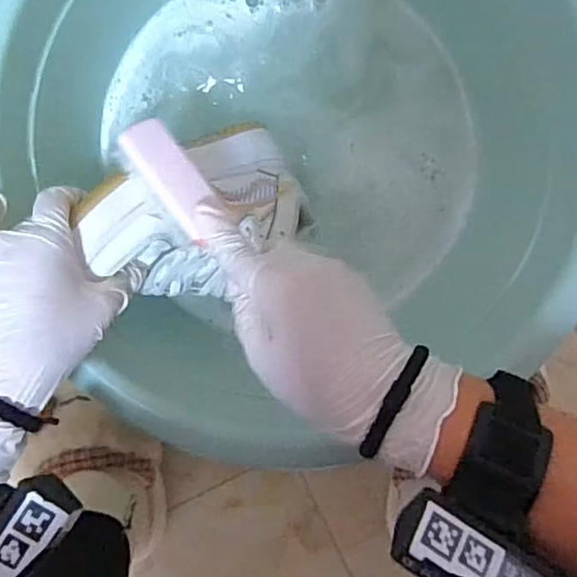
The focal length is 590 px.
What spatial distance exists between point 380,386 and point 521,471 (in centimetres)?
7.3

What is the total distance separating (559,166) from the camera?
1.422 ft

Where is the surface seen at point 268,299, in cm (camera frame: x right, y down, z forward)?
(-1.1, 0.5, 31.5)

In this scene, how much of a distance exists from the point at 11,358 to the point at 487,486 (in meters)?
0.24

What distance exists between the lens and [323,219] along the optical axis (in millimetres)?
538

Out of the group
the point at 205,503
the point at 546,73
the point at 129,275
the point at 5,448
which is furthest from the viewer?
the point at 205,503

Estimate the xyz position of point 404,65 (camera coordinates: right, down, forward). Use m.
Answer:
(0.106, -0.203, 0.514)

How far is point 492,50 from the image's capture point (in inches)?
18.37

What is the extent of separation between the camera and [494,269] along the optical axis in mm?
473

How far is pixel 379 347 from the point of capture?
12.32 inches

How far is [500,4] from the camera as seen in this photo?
437 mm

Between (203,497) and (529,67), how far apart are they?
480 millimetres

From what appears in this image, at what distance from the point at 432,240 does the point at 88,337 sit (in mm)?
326

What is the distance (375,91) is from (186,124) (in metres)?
0.18

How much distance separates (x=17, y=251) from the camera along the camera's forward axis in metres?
0.32

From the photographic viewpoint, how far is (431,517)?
0.29m

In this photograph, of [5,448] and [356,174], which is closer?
[5,448]

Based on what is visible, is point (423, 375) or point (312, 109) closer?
point (423, 375)

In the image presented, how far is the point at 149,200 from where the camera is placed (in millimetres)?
363

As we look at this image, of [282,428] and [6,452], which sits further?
[282,428]

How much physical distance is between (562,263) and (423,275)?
0.14 metres

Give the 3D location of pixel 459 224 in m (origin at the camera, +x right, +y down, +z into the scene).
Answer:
(0.153, -0.059, 0.530)

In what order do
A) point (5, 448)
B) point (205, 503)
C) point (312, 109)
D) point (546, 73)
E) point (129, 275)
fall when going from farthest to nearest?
point (205, 503) > point (312, 109) > point (546, 73) > point (129, 275) > point (5, 448)
